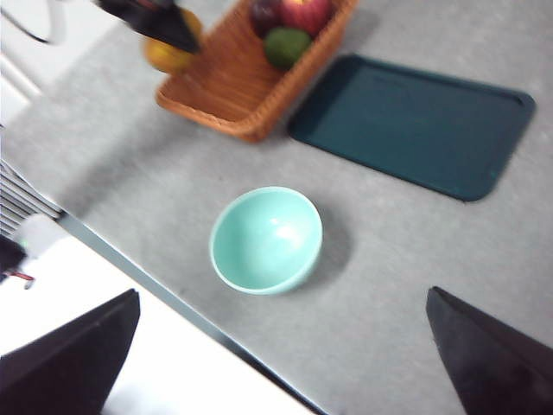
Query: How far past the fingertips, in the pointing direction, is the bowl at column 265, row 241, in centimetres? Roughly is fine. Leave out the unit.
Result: 30
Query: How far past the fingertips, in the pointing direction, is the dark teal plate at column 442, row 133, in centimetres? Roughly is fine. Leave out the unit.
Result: 36
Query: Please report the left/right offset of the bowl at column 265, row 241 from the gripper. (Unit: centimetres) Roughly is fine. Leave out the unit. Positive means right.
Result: -2
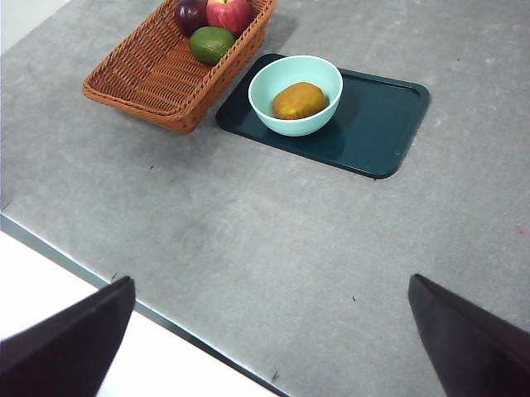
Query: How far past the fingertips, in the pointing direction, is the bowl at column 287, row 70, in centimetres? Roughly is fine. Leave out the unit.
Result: 44
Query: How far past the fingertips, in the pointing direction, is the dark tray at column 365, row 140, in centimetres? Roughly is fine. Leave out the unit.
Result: 37
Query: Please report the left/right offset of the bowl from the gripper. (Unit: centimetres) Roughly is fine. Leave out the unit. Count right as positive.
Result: 2
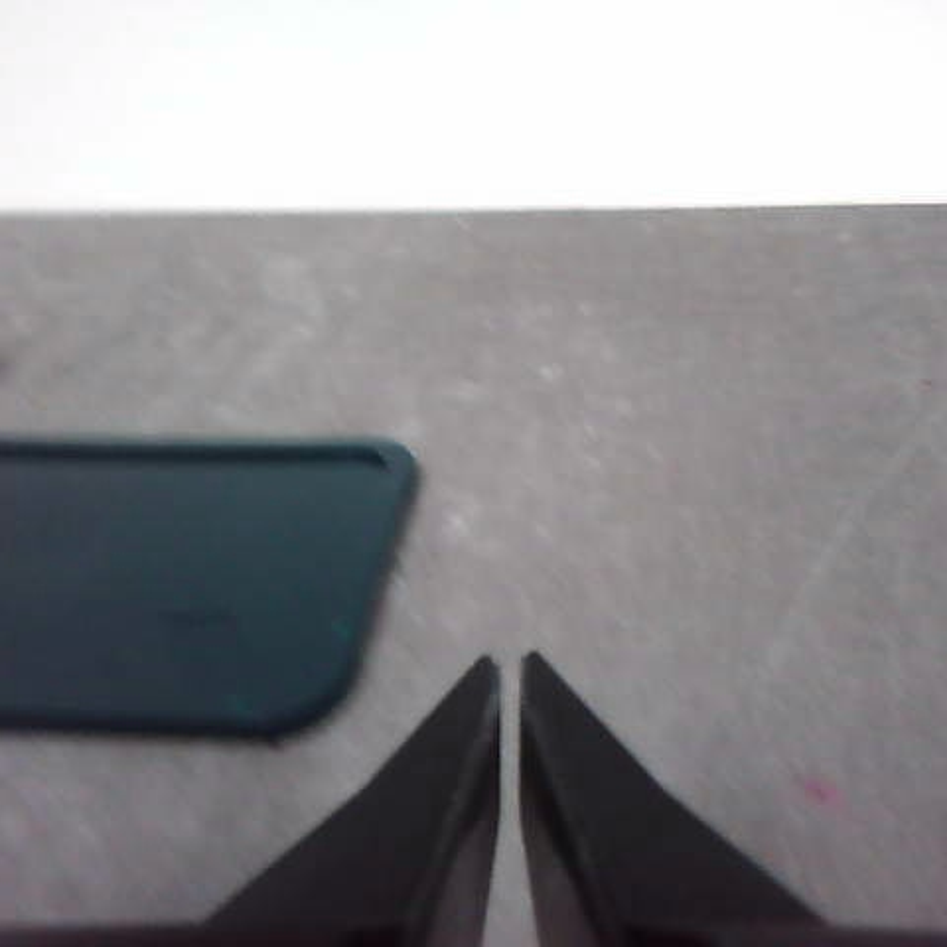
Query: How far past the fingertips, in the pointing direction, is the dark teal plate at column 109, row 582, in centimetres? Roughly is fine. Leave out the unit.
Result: 19
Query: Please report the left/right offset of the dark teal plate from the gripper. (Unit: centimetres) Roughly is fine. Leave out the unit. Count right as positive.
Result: -15
